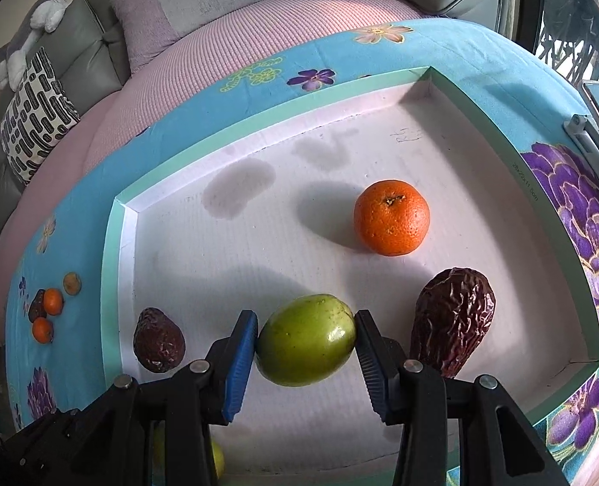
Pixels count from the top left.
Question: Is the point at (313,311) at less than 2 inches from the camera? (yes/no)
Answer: no

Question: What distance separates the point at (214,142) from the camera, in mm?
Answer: around 185 millimetres

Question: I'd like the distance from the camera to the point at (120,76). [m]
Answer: around 0.62 metres

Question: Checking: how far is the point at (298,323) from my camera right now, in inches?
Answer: around 4 inches

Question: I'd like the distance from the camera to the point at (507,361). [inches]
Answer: around 4 inches

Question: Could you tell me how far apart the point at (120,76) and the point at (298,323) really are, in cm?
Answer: around 103 centimetres

